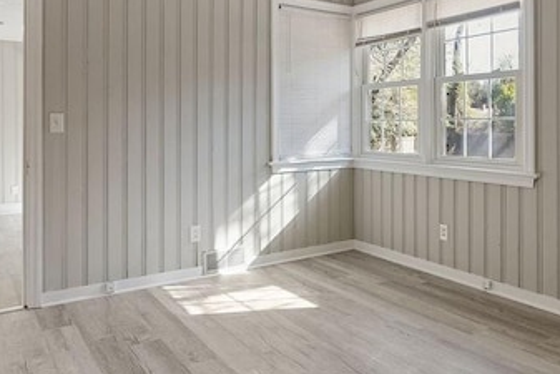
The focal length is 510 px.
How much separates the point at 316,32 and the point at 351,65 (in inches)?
19.0

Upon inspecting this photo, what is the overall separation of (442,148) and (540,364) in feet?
5.82

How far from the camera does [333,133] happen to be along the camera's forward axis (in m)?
4.63

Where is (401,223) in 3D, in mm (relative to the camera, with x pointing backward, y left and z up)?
(-4268, -1022, -292)

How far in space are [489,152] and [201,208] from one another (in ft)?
7.08

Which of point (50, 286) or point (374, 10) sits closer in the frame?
point (50, 286)

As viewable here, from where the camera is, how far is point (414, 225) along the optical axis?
4.12 metres

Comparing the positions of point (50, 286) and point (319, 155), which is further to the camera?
point (319, 155)

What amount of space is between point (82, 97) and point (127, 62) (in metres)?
0.39

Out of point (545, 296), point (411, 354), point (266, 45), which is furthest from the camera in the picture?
point (266, 45)

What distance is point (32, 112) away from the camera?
10.7ft

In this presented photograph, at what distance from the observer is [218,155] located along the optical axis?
4.01 meters

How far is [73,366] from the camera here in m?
2.62

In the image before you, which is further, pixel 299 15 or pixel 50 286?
pixel 299 15

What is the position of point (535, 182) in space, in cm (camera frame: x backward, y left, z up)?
(-319, -164, 4)

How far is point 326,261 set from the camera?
4.43 metres

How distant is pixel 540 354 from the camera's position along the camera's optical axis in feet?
8.60

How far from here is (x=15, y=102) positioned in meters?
7.24

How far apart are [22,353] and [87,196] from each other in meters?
1.06

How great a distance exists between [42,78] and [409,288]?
2841mm

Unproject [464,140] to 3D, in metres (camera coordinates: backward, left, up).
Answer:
(-3.70, -1.37, 0.35)

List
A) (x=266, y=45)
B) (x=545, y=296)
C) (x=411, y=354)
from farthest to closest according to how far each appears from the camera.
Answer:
(x=266, y=45) → (x=545, y=296) → (x=411, y=354)

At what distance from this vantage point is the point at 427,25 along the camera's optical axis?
384cm
